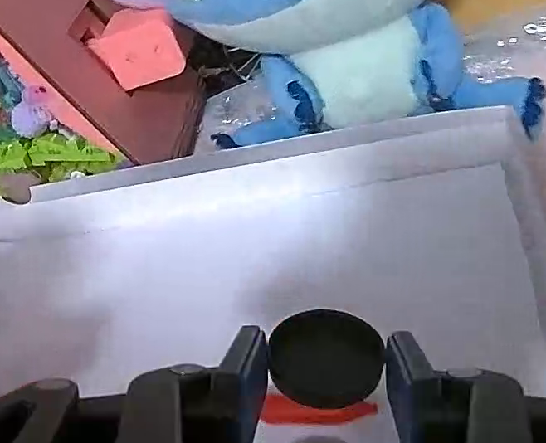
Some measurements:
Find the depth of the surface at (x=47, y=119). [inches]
~11.9 in
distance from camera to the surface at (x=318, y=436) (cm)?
~20.2 cm
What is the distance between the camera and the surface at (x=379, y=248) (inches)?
~10.0 in
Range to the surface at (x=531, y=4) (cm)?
~32.3 cm
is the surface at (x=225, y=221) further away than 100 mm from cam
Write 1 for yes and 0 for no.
1
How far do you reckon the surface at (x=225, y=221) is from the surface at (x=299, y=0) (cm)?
~10.8 cm
